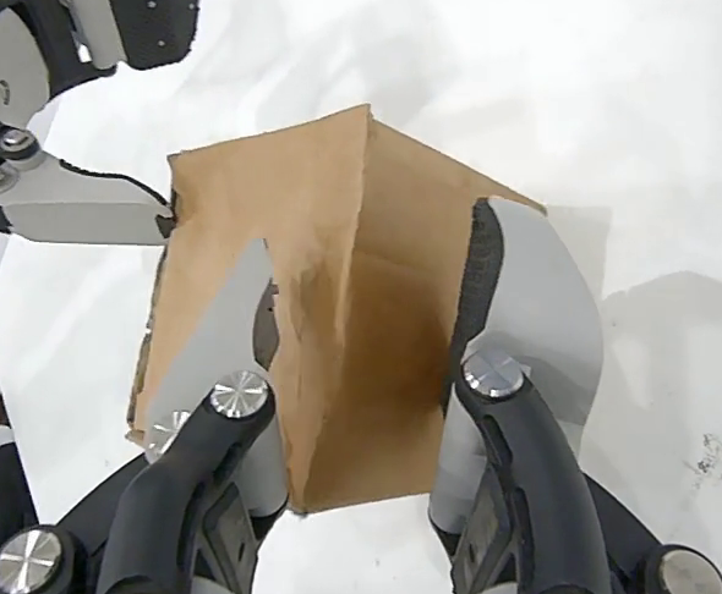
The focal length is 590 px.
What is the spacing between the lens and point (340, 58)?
0.250m

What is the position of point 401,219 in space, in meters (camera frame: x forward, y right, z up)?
(0.114, 0.007, 0.015)

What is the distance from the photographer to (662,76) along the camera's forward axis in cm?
14.9

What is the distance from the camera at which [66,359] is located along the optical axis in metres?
0.412

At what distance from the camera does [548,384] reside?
0.093 m

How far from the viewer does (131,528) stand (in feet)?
0.233

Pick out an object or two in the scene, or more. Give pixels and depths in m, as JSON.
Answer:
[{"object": "carton", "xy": [361, 274], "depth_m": 0.108}]

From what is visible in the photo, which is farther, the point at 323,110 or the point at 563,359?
the point at 323,110

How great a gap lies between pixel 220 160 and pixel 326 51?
139 mm

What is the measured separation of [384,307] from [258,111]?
209 mm

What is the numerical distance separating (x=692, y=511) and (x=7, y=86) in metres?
0.240

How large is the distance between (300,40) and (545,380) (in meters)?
0.235

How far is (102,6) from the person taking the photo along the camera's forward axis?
8.37 inches

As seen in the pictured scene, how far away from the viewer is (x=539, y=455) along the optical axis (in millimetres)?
76

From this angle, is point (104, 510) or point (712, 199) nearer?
point (104, 510)

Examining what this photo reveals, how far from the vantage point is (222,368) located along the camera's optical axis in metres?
0.096

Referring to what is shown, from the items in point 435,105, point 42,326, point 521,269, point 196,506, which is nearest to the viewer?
point 196,506

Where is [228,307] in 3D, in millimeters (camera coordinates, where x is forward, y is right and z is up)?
(106, -25, -2)
